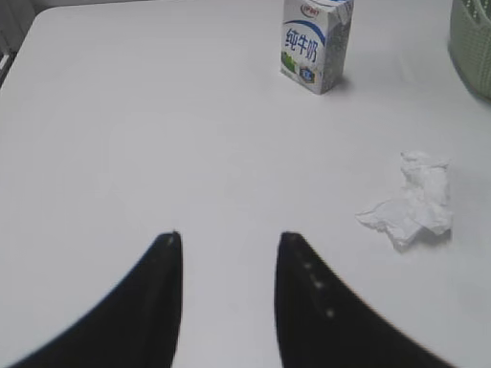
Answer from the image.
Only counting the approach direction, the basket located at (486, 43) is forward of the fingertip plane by 33.5 cm.
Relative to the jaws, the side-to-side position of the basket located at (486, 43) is 23.8 cm to the right.
